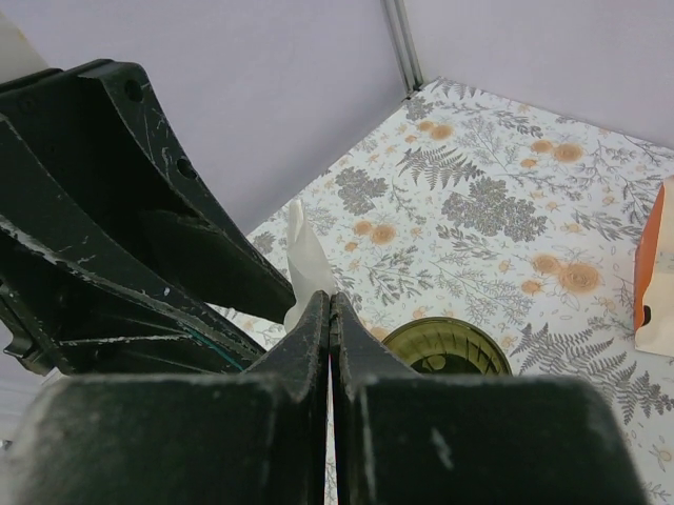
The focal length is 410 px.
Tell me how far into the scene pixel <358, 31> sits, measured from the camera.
about 76.9 centimetres
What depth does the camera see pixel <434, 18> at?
about 73.6 centimetres
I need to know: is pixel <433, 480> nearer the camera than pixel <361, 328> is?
yes
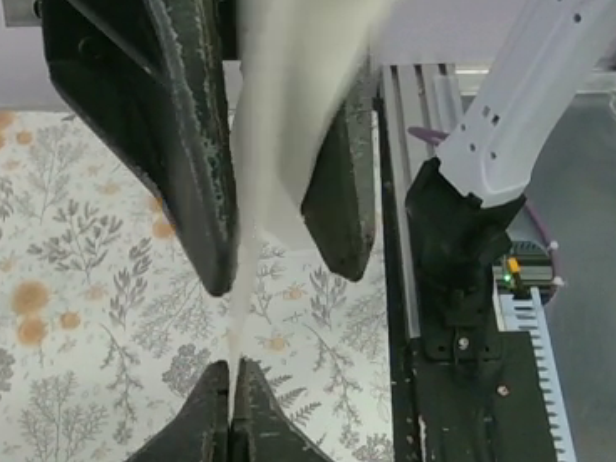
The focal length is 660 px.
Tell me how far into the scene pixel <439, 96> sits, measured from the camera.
about 82.6 centimetres
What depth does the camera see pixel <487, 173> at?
about 52.0 centimetres
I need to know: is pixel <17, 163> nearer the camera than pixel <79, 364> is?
no
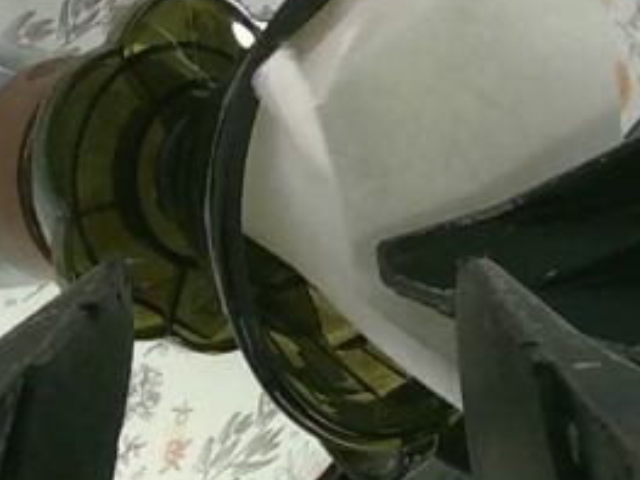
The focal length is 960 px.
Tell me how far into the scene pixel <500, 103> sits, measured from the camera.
about 21.0 centimetres
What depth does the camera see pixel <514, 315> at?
about 12.1 centimetres
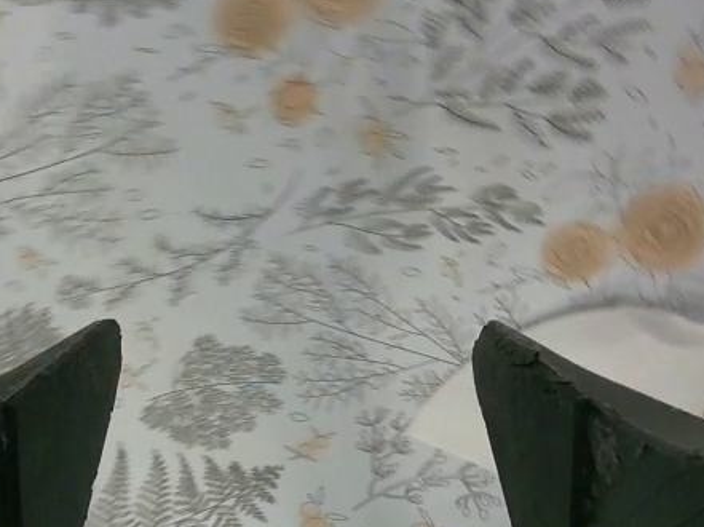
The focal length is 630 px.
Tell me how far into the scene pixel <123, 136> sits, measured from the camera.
about 27.5 centimetres
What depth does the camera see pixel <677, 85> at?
about 27.7 centimetres
